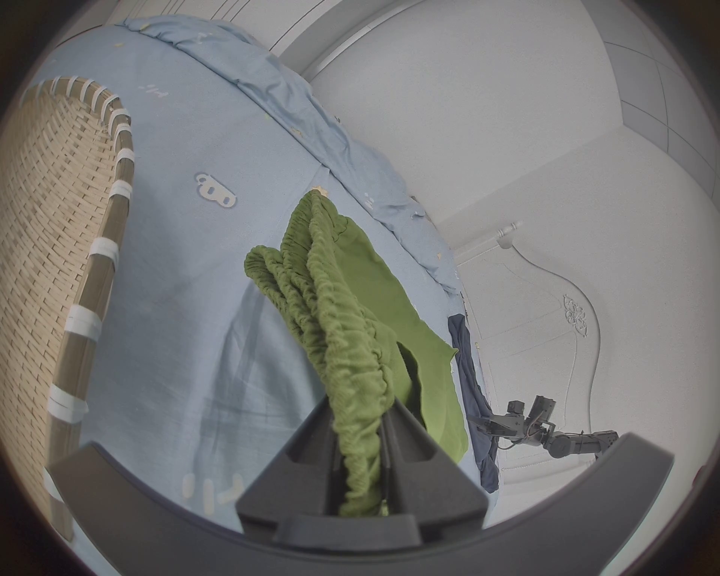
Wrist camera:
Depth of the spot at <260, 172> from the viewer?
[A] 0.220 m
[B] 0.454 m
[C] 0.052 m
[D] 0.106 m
[A] 0.220 m

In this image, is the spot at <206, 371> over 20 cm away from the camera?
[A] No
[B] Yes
[A] No

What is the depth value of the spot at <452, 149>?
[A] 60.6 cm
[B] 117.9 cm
[B] 117.9 cm

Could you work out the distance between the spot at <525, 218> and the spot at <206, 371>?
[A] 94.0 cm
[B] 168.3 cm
[B] 168.3 cm

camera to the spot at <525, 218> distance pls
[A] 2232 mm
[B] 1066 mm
[B] 1066 mm

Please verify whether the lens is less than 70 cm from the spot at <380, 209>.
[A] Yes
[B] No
[A] Yes

